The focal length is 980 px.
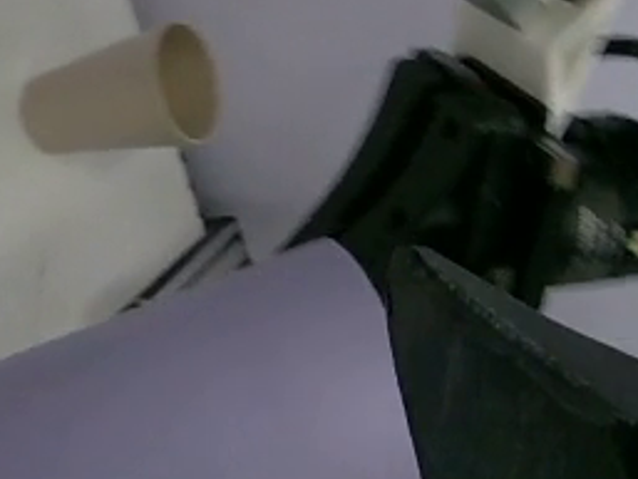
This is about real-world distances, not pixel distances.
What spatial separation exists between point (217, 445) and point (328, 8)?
630mm

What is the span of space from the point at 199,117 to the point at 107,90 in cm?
7.5

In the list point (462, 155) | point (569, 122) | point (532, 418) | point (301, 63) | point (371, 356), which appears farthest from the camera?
point (301, 63)

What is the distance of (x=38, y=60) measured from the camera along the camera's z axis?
71.5 cm

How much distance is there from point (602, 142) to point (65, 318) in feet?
1.547

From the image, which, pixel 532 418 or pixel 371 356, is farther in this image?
pixel 371 356

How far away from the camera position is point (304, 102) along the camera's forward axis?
882 mm

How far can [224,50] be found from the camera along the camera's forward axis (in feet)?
2.904

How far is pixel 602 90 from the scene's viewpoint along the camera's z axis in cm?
79.5

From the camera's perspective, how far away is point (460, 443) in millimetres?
122

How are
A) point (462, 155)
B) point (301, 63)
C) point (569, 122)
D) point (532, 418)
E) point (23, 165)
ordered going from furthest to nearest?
point (301, 63), point (23, 165), point (569, 122), point (462, 155), point (532, 418)

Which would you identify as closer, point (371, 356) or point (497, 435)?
point (497, 435)

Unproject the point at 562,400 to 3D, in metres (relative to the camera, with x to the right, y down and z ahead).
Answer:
(0.021, 0.014, 0.093)

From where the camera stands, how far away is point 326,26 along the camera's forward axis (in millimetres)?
846

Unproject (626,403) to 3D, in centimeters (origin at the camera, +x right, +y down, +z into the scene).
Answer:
(2.6, 1.4, 9.2)

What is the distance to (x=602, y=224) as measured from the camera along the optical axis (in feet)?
1.100

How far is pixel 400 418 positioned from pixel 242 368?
4.3 cm

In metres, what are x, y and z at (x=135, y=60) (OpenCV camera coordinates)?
(-0.122, -0.119, 0.635)

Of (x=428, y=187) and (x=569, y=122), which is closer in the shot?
(x=428, y=187)

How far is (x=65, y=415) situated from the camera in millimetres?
260

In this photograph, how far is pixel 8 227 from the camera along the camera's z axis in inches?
26.07

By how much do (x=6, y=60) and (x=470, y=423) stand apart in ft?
2.064
